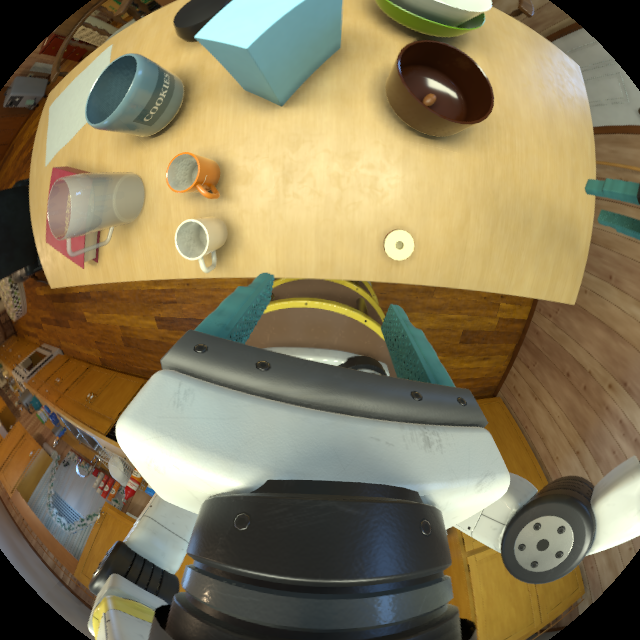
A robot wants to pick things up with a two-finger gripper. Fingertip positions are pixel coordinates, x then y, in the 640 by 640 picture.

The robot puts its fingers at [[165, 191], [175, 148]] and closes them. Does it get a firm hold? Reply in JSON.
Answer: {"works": false, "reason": "slips"}

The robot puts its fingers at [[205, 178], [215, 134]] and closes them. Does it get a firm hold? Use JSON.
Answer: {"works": false, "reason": "finger_hits_object"}

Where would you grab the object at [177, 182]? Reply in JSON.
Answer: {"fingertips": [[190, 197], [203, 152]]}

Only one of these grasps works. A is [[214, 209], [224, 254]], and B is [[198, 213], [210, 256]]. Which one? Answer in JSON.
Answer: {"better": "B", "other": "slips"}

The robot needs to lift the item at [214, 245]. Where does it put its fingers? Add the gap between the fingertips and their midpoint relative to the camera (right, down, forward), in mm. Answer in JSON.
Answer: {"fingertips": [[194, 215], [205, 258]], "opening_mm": 90, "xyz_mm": [-233, -160, 399]}

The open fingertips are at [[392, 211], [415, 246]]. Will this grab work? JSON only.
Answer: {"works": false, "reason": "slips"}

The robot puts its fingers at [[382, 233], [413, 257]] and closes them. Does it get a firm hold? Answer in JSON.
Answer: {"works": true}

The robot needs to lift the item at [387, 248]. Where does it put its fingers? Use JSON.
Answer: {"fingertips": [[382, 230], [413, 258]]}

